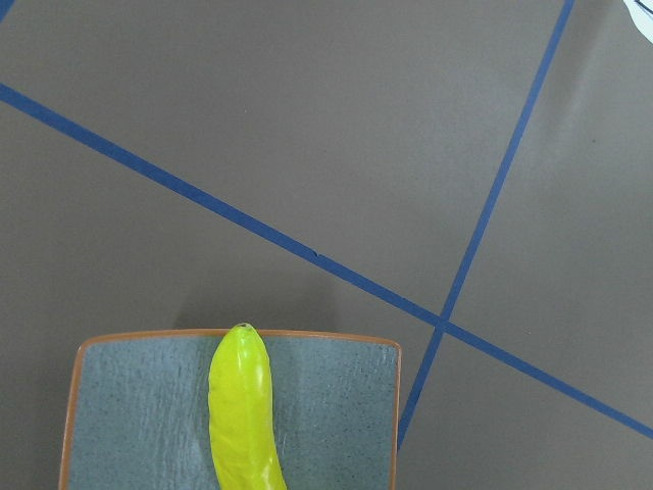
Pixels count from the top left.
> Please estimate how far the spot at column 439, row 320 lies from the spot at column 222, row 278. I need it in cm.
Close to 19.7 cm.
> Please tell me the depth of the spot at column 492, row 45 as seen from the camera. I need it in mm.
It's roughly 454 mm from the lens.
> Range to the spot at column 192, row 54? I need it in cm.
The depth is 35.5 cm.
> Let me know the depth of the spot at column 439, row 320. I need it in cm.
Its depth is about 42.7 cm.
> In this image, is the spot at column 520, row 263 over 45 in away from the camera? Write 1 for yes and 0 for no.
0
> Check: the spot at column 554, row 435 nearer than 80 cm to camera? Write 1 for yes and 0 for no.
1
